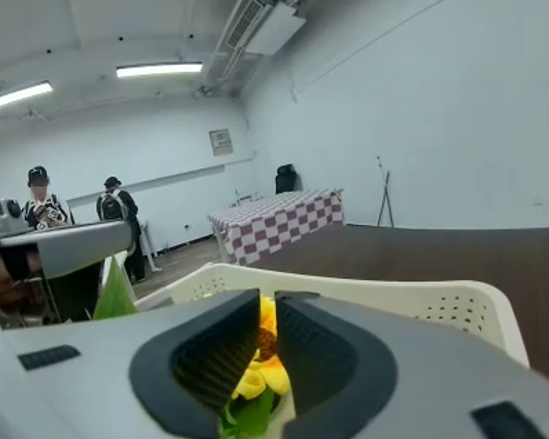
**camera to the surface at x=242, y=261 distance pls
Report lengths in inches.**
51.9 inches

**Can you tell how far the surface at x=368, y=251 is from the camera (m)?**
0.524 meters

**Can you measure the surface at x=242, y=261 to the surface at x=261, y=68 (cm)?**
335.7 centimeters

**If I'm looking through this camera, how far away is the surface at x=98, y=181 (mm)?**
2912 millimeters

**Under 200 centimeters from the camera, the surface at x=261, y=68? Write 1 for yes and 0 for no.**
0

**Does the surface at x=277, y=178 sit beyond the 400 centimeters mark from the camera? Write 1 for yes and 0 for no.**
0

